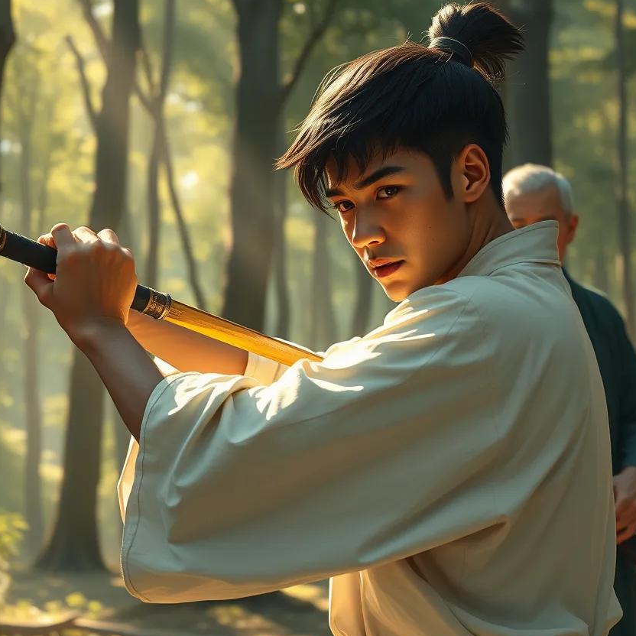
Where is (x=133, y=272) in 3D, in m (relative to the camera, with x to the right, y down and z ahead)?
(-0.29, -0.07, 1.84)

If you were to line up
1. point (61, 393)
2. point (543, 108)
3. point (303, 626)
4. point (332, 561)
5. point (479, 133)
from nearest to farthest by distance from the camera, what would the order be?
point (332, 561)
point (479, 133)
point (303, 626)
point (543, 108)
point (61, 393)

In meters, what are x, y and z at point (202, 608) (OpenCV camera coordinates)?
(-1.02, 2.56, 10.21)

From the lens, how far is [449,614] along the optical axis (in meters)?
1.72

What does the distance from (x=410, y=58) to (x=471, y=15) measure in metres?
0.35

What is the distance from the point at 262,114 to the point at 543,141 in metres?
3.05

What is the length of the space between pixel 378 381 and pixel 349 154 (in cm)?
42

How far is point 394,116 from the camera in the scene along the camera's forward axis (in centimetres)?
186

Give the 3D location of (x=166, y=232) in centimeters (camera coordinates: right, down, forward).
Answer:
(-648, -364, 4955)

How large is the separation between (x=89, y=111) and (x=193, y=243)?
21499 mm

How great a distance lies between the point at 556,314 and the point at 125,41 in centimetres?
1301

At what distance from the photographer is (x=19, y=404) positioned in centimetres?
5079

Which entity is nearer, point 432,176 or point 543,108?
point 432,176

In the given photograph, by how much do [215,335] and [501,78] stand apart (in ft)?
2.58

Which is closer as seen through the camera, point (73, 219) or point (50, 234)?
point (50, 234)

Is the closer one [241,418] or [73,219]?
[241,418]

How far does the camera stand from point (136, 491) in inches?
66.4

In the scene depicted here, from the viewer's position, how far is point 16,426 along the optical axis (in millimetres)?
52715

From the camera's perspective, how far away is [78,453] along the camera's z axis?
1447cm

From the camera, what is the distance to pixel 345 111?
6.20 feet

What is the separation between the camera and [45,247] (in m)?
1.84

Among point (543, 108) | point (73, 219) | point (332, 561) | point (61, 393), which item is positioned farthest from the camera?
point (61, 393)

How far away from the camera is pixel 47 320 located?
4006 centimetres
